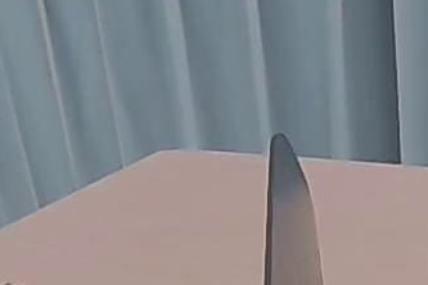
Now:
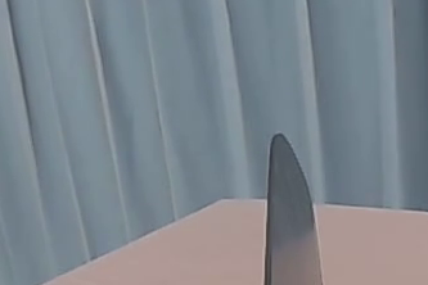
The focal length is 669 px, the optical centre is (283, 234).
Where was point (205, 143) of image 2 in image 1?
[151, 93]
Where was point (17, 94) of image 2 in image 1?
out of view
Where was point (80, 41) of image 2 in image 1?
out of view
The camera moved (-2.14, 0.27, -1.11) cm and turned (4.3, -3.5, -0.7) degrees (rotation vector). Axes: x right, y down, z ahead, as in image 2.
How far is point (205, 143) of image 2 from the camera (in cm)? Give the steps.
Match in image 1: (151, 93)
Lens distortion: small
With the camera's turn undone = (151, 93) rotated by (-4.3, 3.5, 0.7) degrees = (196, 145)
Parallax in x = 196 - 205 = -9 px, too small to triangulate
Depth by eye ≈ 145.5 cm
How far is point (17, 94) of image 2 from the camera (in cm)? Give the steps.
Match in image 1: out of view, so can't triangulate
Depth by eye ≈ 175.9 cm
